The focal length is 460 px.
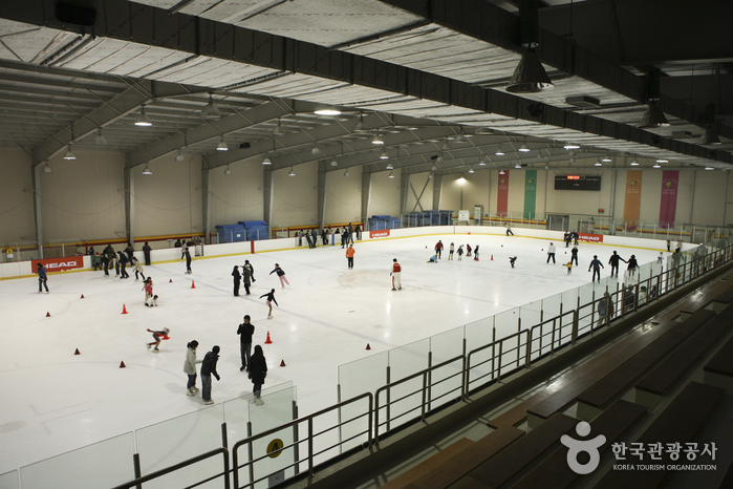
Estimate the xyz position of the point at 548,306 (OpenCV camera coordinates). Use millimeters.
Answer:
(3615, 1236, 9109)

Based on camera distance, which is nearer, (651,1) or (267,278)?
(651,1)

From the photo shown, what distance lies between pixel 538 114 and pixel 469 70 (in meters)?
5.39

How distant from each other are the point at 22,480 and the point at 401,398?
161 inches

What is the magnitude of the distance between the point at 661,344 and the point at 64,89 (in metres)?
19.7

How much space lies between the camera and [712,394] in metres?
5.32

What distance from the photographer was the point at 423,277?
73.9 feet

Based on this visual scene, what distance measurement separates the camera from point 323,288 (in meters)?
20.0

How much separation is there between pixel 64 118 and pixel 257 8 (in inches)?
855

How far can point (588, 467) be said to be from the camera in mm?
4316

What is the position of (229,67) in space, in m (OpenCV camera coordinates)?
(-1.94, -2.50, 6.50)

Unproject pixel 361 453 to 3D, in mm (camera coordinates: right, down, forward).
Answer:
(-61, 2433, 5348)

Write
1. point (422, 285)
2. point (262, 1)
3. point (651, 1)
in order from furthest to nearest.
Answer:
1. point (422, 285)
2. point (651, 1)
3. point (262, 1)

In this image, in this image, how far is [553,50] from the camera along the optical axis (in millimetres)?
6789

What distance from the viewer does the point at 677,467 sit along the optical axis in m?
4.05

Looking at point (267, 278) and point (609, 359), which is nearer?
point (609, 359)

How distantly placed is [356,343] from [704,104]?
36.2 ft

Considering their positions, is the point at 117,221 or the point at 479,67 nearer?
the point at 479,67

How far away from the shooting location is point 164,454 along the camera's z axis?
14.2ft

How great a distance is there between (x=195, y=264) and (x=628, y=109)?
2238 centimetres

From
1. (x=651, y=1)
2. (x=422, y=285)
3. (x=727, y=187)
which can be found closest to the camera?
(x=651, y=1)

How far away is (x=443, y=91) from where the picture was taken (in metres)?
9.70

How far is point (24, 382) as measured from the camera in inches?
405
